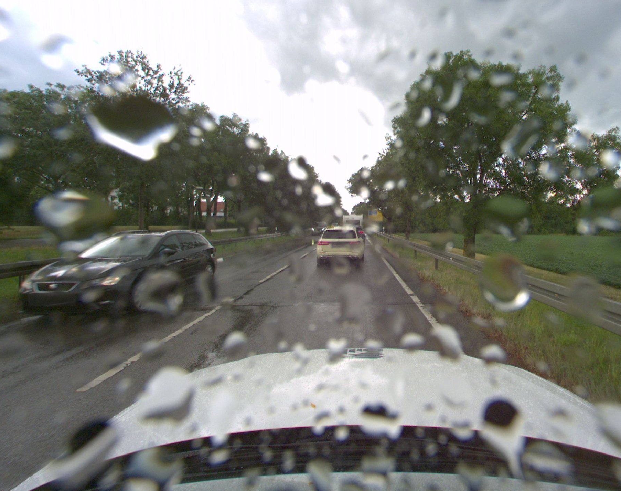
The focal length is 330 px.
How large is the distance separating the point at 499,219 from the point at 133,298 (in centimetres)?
1174

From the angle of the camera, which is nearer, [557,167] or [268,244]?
[557,167]

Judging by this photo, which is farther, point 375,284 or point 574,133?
point 574,133

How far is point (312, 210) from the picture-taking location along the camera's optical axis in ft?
244

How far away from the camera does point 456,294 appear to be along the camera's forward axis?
6.65 m

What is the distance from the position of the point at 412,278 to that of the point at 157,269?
635cm

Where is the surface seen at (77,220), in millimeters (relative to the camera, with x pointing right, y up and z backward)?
(-44222, 4987, -70256)

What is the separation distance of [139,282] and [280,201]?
127ft

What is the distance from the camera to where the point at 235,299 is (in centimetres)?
729

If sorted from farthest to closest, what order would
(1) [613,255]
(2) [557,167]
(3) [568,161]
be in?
(1) [613,255] → (3) [568,161] → (2) [557,167]

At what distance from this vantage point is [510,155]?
13.1 meters

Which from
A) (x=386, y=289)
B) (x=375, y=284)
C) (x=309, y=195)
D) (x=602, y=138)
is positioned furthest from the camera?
(x=309, y=195)

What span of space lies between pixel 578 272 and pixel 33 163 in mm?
37244

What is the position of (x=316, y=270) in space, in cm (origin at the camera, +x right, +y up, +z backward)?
(24, -83, -1143)

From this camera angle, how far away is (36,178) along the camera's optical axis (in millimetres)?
31075

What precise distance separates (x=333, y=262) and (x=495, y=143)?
8258 millimetres

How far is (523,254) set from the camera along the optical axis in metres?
25.8

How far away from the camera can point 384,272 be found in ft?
34.5

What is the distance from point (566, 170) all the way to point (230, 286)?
11.1 meters

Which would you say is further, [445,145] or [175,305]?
[445,145]

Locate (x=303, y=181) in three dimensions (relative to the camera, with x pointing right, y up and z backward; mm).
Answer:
(-737, 8357, -43952)

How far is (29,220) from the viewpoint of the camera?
67.5 m

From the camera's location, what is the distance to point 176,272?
24.4 ft
